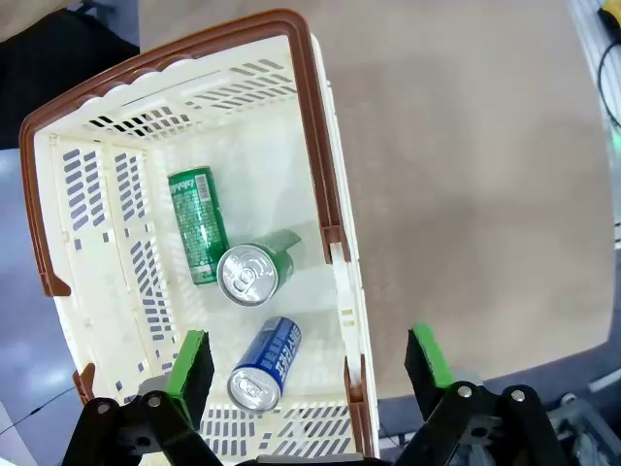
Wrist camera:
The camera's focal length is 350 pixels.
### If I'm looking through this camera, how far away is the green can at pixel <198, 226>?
That's 0.371 meters.

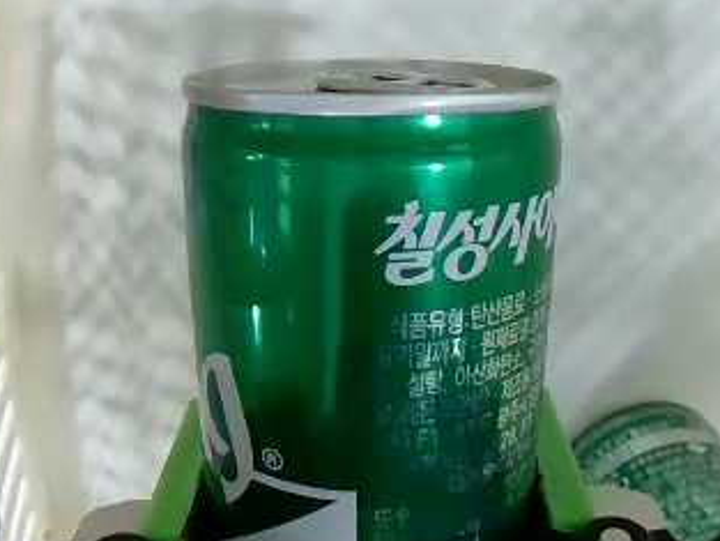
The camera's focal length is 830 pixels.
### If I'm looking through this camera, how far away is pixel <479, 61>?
That's 0.176 meters.

